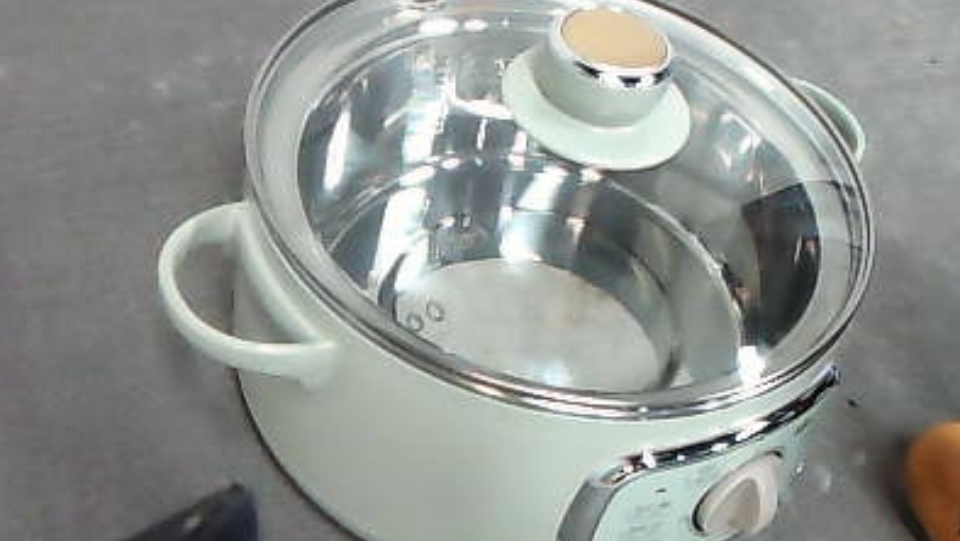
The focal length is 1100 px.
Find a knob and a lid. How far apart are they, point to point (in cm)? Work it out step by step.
Knob: at (739, 503), depth: about 39.3 cm
Lid: at (576, 205), depth: about 52.7 cm
Gap in the image plane: about 13.3 cm
Depth gap = 52.7 - 39.3 = 13.4 cm
Total distance = sqrt(gap in the image plane^2 + depth gap^2) = sqrt(13.3^2 + 13.4^2) = 18.9 cm
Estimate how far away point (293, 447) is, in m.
0.413
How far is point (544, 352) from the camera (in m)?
0.510
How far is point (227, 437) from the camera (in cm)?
46.4
